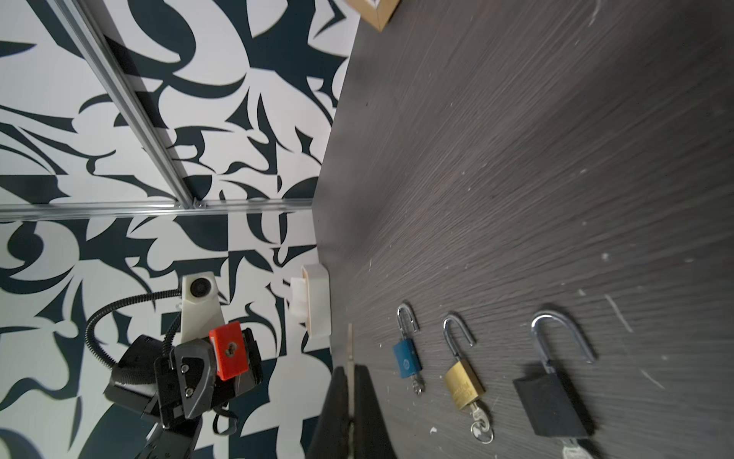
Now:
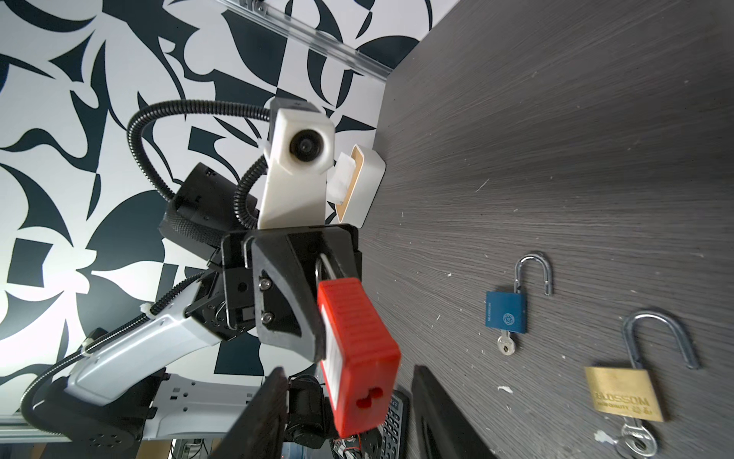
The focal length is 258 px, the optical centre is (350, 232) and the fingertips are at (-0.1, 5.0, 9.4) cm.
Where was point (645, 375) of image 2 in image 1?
[460, 364]
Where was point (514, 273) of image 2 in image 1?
[400, 324]
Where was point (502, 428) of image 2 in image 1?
out of view
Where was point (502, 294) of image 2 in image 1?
[399, 345]
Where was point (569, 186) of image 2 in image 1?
[398, 248]
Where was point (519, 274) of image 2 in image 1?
[400, 323]
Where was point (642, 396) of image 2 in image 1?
[465, 381]
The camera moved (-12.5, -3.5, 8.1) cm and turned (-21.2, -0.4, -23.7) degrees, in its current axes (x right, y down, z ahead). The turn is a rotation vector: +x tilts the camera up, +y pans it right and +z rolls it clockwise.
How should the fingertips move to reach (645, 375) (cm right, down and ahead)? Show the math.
Match in image 1: (460, 364)
Lens distortion: small
Corrected for the turn = (460, 364) rotated by (21.2, 0.4, 23.7) degrees = (411, 289)
Parallax in x = 411 - 645 = -234 px
Pixels from centre = 411 - 350 = 61 px
Depth = (focal length × move right - pixels from centre × move ahead) / parallax = (258 × (-12.5) - 61 × 8.1) / (-234) = (-3225 - 494.1) / (-234) = -3719.1 / (-234) = 15.9 cm
Right of the camera ≈ 18.3 cm
Down from the camera ≈ 8.2 cm
Offset = (right, down, depth) - fingertips = (18.3, 8.2, 15.9) - (-0.1, 5.0, 9.4) = (18.4, 3.2, 6.5) cm
Between the fingers? no
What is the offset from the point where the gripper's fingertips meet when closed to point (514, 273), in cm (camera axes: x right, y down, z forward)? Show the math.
Match in image 1: (400, 324)
Lens distortion: small
Corrected for the turn = (400, 324) rotated by (21.2, 0.4, 23.7) degrees = (379, 239)
Parallax in x = 379 - 514 = -135 px
Pixels from centre = 379 - 350 = 29 px
Depth = (focal length × move right - pixels from centre × move ahead) / parallax = (258 × (-12.5) - 29 × 8.1) / (-135) = (-3225 - 234.9) / (-135) = -3459.9 / (-135) = 25.6 cm
Right of the camera ≈ 16.3 cm
Down from the camera ≈ 3.8 cm
Offset = (right, down, depth) - fingertips = (16.3, 3.8, 25.6) - (-0.1, 5.0, 9.4) = (16.4, -1.2, 16.2) cm
Between the fingers? no
